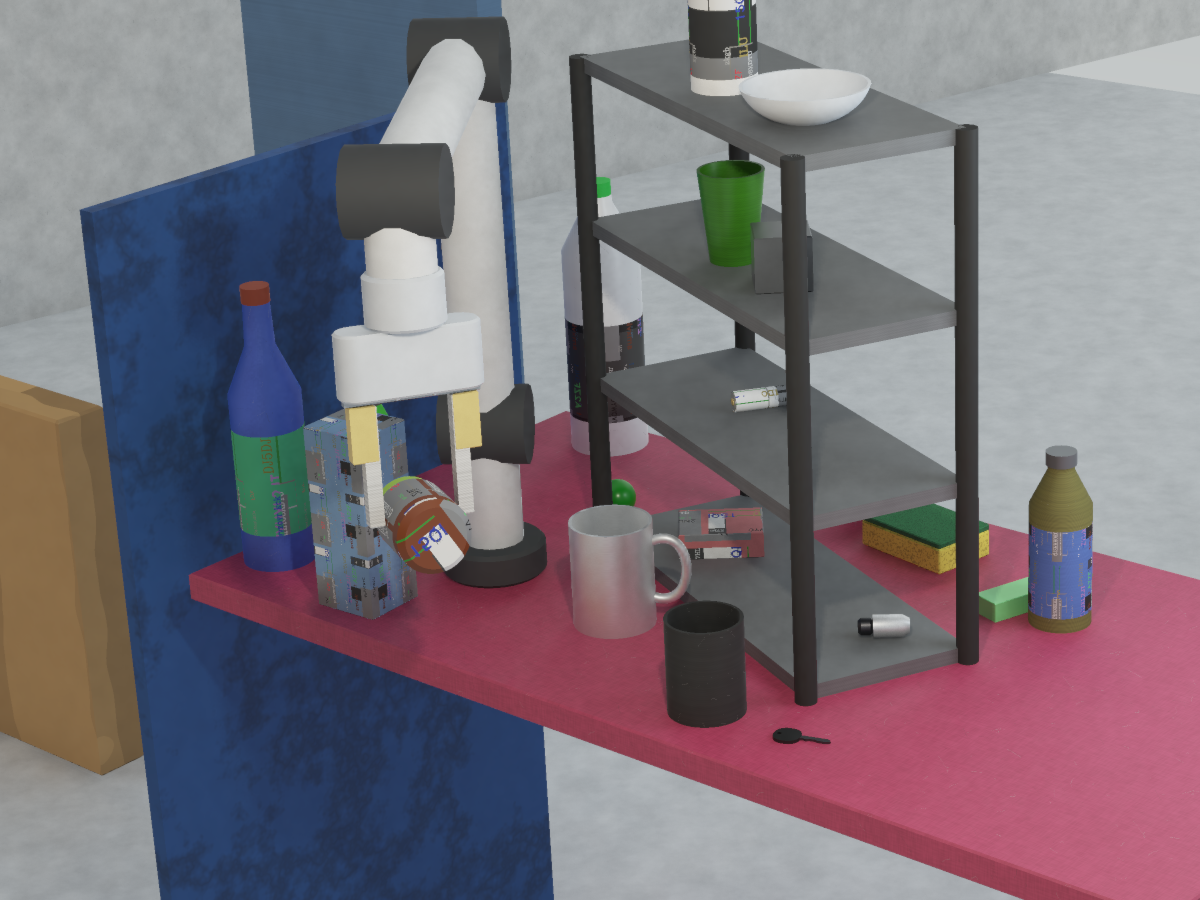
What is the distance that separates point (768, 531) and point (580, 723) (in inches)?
16.60

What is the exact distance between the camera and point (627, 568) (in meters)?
2.806

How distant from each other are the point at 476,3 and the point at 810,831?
4.534 ft

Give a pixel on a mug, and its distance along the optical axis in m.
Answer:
(705, 664), 2.619 m

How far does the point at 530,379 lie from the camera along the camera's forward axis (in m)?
5.796

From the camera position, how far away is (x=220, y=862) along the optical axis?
326.8 cm

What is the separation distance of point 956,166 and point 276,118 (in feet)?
8.110

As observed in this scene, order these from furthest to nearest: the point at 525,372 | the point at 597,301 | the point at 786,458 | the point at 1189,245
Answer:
the point at 1189,245 > the point at 525,372 > the point at 597,301 > the point at 786,458

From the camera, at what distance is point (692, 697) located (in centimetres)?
263.4

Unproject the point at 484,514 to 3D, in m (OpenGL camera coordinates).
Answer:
(-0.117, -0.065, -2.950)

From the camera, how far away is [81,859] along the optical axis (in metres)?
4.042

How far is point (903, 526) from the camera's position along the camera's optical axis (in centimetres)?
296.9

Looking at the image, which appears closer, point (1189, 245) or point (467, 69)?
point (467, 69)

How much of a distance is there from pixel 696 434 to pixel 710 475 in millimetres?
394

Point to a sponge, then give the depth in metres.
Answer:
[920, 536], 2.942 metres

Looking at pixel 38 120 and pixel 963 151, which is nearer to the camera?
pixel 963 151

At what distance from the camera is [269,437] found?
2.971 meters

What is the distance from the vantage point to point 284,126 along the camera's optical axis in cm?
485.8

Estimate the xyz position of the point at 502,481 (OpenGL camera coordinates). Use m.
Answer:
(-0.099, -0.032, -2.940)
